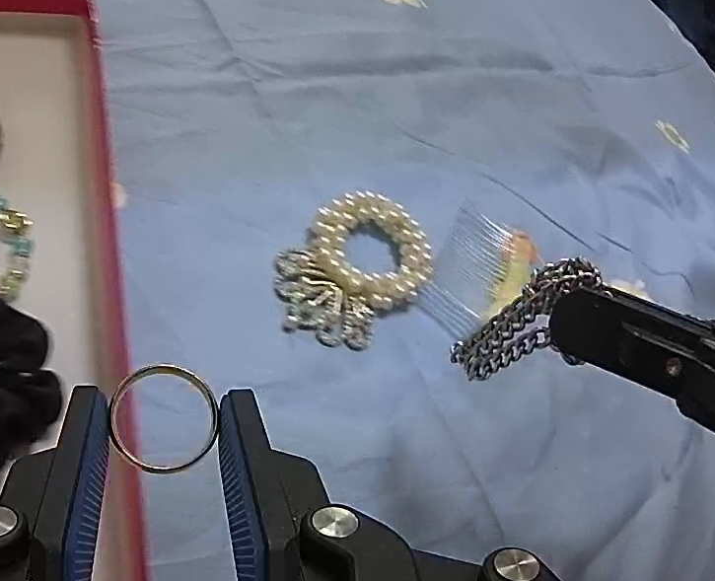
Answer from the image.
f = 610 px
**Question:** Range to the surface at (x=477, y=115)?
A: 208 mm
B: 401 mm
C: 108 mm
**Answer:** B

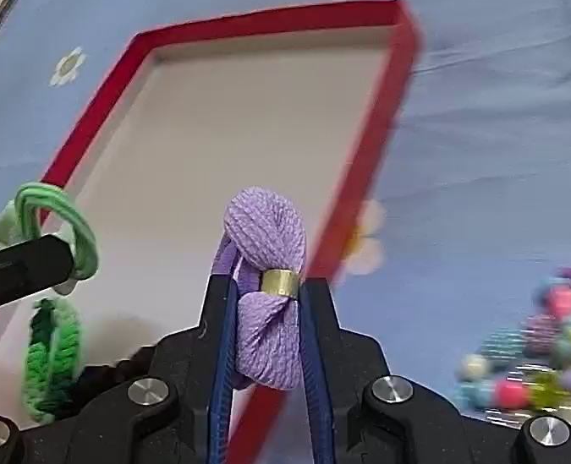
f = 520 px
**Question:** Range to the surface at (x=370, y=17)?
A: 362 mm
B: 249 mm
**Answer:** B

